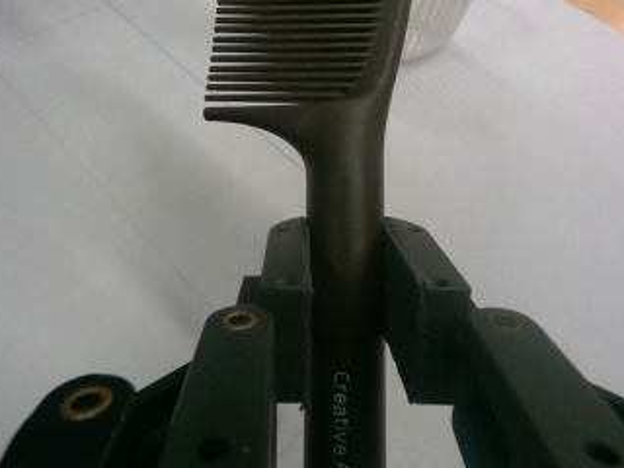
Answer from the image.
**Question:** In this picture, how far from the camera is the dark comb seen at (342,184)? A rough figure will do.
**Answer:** Approximately 9 centimetres.

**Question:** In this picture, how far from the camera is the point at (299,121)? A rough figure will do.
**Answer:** Approximately 9 centimetres.

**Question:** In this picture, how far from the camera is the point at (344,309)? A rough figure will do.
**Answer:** Approximately 9 centimetres.

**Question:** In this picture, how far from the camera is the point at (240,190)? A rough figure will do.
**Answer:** Approximately 24 centimetres.

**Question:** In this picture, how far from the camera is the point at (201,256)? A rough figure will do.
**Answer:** Approximately 21 centimetres.

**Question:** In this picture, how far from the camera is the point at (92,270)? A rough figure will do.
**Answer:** Approximately 20 centimetres.

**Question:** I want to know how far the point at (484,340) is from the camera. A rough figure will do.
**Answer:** Approximately 7 centimetres.

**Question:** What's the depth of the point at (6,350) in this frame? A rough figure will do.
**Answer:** Approximately 18 centimetres.

